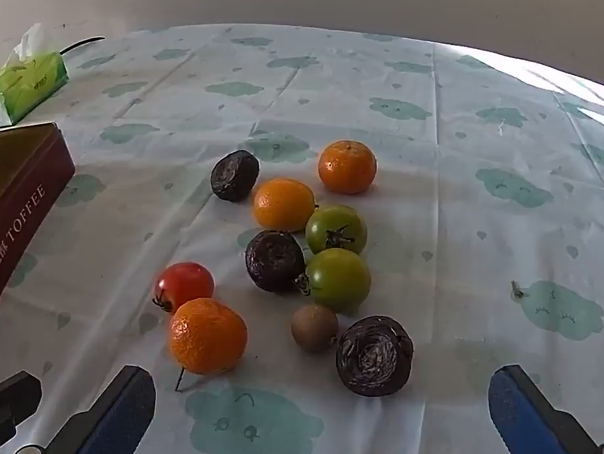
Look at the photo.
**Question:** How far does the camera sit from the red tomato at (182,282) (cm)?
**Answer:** Approx. 20.4 cm.

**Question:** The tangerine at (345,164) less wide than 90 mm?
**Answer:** Yes.

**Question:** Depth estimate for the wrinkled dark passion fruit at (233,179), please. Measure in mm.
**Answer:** Approx. 270 mm.

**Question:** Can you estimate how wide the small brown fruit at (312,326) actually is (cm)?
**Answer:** Approx. 2.4 cm.

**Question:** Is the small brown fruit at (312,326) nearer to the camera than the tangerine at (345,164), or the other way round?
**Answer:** The small brown fruit.

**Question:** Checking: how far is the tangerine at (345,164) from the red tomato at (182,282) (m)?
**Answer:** Approx. 0.139 m.

